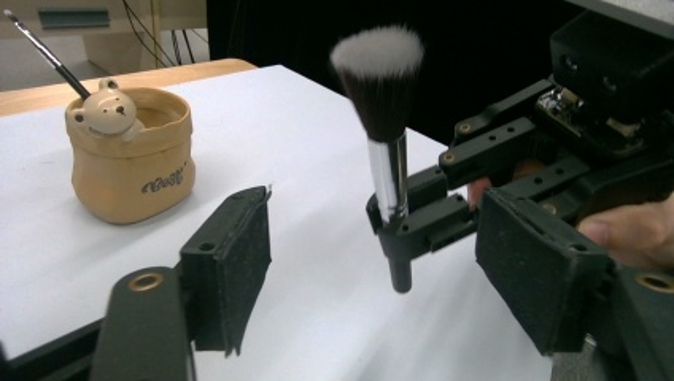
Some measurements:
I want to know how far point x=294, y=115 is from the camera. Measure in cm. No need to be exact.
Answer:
46
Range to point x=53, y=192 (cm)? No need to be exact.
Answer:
27
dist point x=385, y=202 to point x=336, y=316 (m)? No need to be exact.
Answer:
0.12
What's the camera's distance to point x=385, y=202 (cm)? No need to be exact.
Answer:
14
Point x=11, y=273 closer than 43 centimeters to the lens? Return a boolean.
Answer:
True
